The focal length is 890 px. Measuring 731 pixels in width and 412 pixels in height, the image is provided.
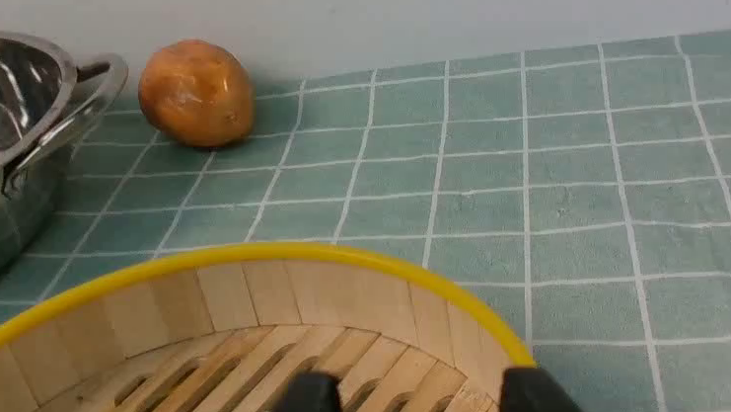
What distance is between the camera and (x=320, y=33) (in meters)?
0.586

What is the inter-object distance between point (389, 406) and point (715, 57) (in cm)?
33.2

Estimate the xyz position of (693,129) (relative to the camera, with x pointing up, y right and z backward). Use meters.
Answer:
(0.041, 0.175, -0.475)

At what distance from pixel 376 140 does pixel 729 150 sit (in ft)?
0.636

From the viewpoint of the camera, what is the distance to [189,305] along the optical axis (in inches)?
14.66

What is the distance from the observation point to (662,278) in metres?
0.377

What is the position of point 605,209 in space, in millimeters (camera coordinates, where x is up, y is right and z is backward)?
(-2, 115, -428)

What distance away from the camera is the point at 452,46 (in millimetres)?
580

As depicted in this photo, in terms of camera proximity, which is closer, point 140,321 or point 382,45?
point 140,321

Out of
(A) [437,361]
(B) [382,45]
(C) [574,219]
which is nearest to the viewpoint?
(A) [437,361]

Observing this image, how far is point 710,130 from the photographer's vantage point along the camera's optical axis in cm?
47.2

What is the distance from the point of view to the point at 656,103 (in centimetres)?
50.6

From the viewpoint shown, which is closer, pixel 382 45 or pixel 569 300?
pixel 569 300

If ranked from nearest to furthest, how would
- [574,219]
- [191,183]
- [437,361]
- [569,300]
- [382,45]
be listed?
[437,361]
[569,300]
[574,219]
[191,183]
[382,45]

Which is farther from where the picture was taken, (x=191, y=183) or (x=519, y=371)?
(x=191, y=183)

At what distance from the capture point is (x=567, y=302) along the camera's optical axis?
0.375 metres

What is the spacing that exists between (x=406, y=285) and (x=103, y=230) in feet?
0.733

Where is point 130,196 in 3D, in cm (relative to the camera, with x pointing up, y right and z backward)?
(0.6, -13.6, -52.1)

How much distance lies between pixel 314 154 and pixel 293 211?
0.199 ft

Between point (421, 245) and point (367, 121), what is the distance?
0.463 feet

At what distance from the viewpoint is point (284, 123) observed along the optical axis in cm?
56.5

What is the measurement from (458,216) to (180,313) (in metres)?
0.148

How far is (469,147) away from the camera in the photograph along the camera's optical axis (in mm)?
502
